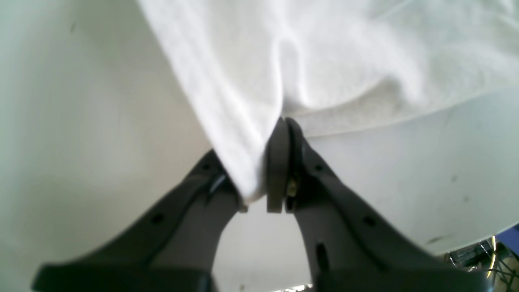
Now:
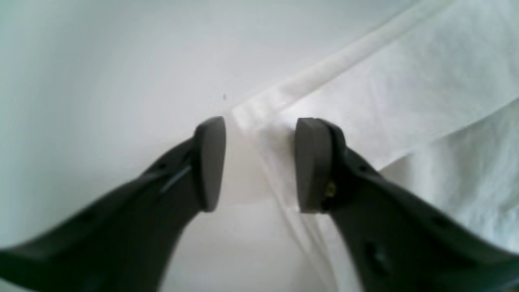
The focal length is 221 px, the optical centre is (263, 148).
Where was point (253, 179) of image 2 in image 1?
[111, 124]
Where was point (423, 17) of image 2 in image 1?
out of view
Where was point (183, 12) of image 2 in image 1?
out of view
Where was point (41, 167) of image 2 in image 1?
out of view
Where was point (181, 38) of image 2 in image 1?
out of view
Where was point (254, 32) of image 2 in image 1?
out of view
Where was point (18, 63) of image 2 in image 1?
out of view
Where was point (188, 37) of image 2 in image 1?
out of view
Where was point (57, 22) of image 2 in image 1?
out of view
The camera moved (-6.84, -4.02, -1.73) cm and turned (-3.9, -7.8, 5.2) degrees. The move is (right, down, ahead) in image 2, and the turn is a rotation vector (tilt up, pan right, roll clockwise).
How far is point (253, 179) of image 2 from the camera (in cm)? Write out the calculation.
Match in image 1: (111, 124)
Lens distortion: small
Corrected for the turn = (111, 124) rotated by (3.9, 7.8, -5.2) degrees = (149, 123)
Disparity in x = 149 - 253 = -104 px
Pixels from centre = 149 - 263 = -114 px
Depth = (focal length * move right - pixels from centre * move ahead) / disparity = (221 * (-6.84) - (-114) * (-1.73)) / (-104) = (-1511.64 - 197.22) / (-104) = -1708.86 / (-104) = 16.4 cm
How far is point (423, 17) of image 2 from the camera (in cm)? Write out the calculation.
Match in image 1: out of view, so can't triangulate
Depth by eye ~ 12.0 cm
